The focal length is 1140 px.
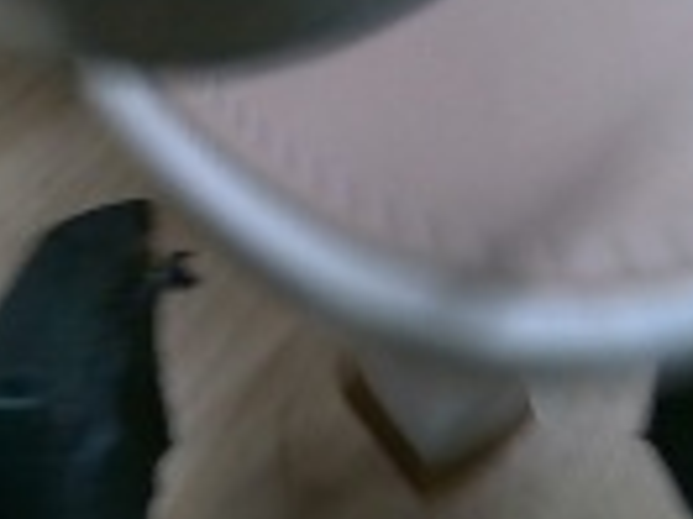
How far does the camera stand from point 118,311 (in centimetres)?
8.5

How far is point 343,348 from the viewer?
134 mm

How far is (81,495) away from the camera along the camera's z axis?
73 mm

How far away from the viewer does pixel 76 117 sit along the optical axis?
14.8 centimetres

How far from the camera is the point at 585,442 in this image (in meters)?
0.130

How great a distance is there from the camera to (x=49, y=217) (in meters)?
0.140

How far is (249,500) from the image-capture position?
0.125 m

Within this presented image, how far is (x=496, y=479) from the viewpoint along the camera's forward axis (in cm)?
12.8
